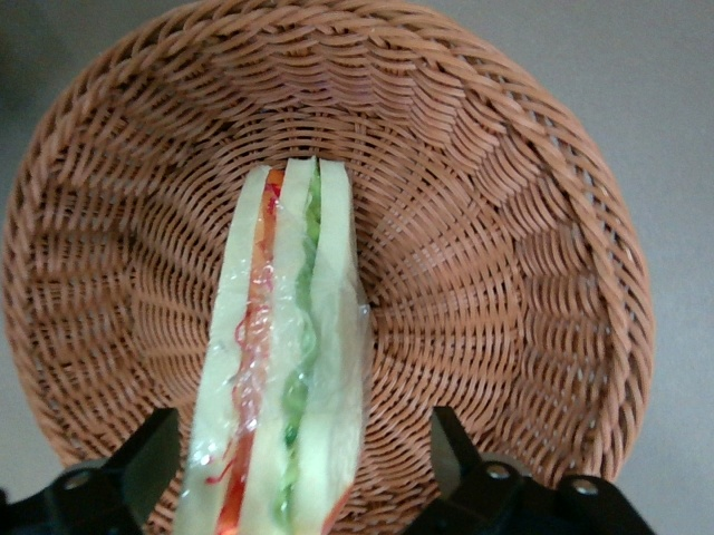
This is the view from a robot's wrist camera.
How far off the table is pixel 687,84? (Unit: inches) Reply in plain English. Pixel 687,84 is 0.0 in above the table.
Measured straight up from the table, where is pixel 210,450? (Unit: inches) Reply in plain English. Measured up from the table, pixel 210,450 is at 4.6 in.
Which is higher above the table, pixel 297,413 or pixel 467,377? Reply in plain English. Of pixel 297,413 and pixel 467,377, pixel 297,413 is higher.
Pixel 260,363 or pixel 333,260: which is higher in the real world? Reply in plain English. The one that's higher is pixel 260,363.
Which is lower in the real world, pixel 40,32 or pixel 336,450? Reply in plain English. Of pixel 40,32 and pixel 336,450, pixel 40,32 is lower.
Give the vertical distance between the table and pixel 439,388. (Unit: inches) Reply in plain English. Pixel 439,388 is 0.6 in above the table.
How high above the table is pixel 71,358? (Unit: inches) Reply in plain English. Pixel 71,358 is 1.5 in above the table.
